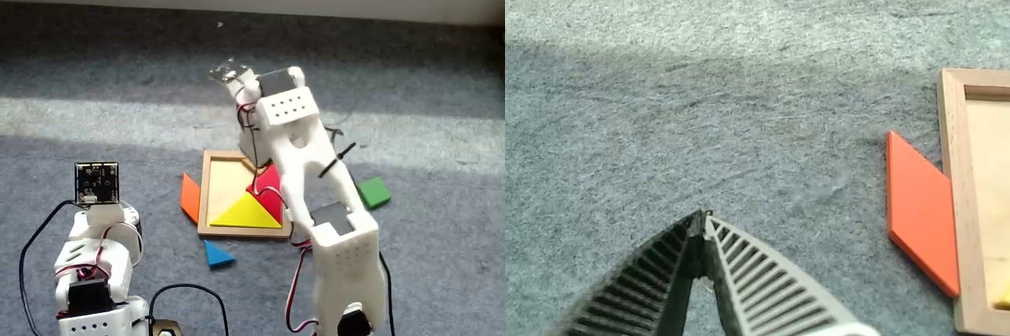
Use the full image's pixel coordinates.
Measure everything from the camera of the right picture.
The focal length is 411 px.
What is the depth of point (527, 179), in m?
0.208
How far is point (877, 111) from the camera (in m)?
0.204
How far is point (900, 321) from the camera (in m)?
0.166
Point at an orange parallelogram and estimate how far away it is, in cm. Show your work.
Pixel: (922, 213)
Edge pixels: (886, 216), (953, 211)
Apparent span = sqrt((953 - 886)^2 + (216 - 211)^2) = 67 px
True span: about 2.7 cm
Distance from the camera = focal length * true span / apparent span = 411 * 2.7 / 67 = 16.6 cm
